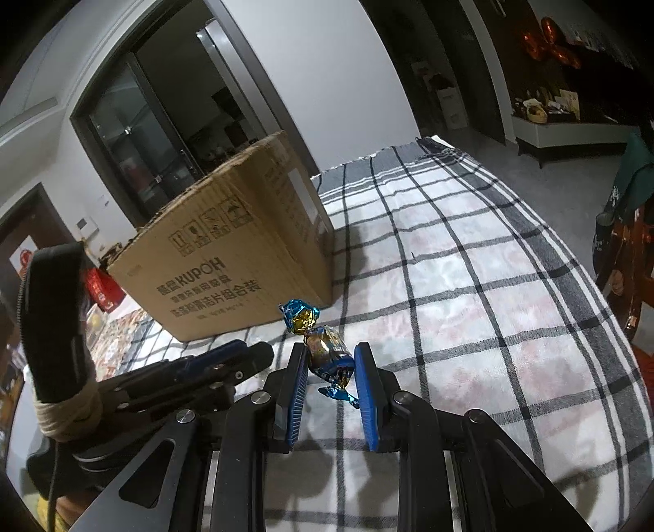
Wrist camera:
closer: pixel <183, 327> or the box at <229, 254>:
The box at <229, 254>.
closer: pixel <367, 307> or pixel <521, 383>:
Pixel <521, 383>.
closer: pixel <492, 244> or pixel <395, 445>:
Pixel <395, 445>.
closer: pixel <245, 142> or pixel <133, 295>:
Pixel <133, 295>.
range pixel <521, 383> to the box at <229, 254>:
231 millimeters.
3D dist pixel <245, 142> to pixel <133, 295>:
3835 millimeters.
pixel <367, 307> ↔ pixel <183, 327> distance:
225 millimeters.
